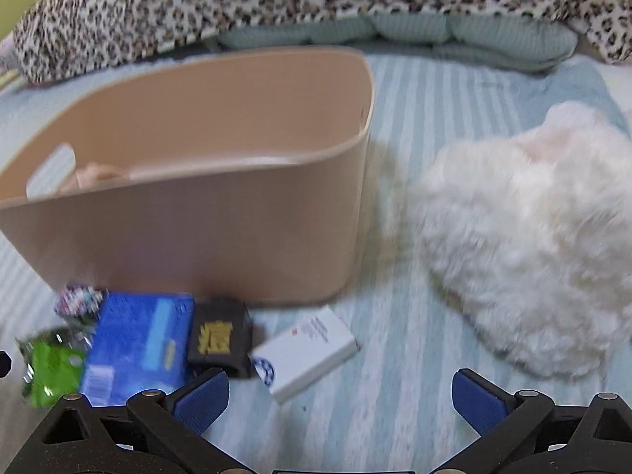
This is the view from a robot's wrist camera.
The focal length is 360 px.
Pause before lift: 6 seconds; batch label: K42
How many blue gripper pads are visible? There are two blue gripper pads visible.
6 cm: is the white box @ (306, 353) wider than that? True or false? False.
Figure out the length of the white box @ (306, 353). Give it in centimetres. Probably 5 cm.
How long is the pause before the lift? The pause before the lift is 6 seconds.
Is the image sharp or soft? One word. Soft
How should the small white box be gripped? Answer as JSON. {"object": "small white box", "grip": "pinch across its narrow sides", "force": "gentle"}
